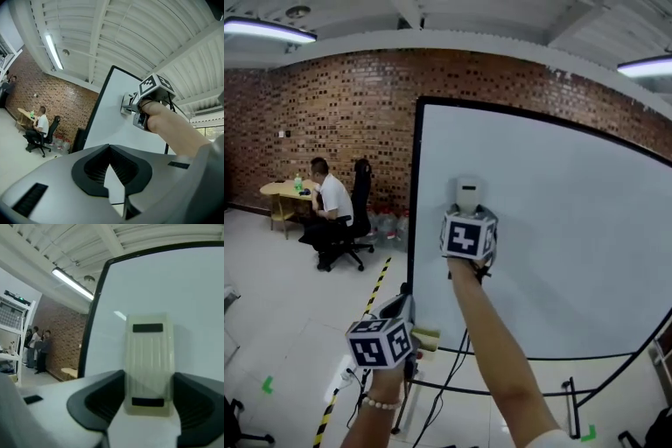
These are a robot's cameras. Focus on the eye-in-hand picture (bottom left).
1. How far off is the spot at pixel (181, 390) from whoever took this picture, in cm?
7.6 cm, roughly.
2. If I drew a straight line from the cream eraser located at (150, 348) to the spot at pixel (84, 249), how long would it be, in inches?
Best guess: 83.2 in.
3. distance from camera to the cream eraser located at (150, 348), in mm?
Around 99 mm.
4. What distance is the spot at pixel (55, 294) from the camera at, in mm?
Roughly 2749 mm.
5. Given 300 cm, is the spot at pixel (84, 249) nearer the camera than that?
Yes.
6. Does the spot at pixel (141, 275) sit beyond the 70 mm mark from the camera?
Yes.
